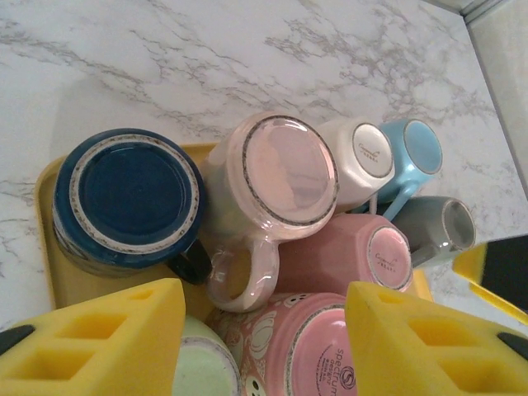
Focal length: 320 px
If this photo were printed mirror-reversed across a two-page spread, which page would the dark blue mug near (128, 198) be on, left or right?
right
Applying a synthetic depth-of-field filter focused right near the lens, which would lose more detail, the pale pink mug near (280, 177) or the grey mug near (441, 231)?
the grey mug
Which direction word would mislead someone about where the grey mug near (441, 231) is relative to the dark blue mug near (128, 198), left or right?
left
If x increases rightward in the image, is the image x of the pale pink mug near (280, 177) minus the image x of the grey mug near (441, 231) positive or negative?
negative
Would a stick that only spans the distance from the camera to the dark blue mug near (128, 198) be long enough to touch the grey mug near (441, 231) from the camera?
no
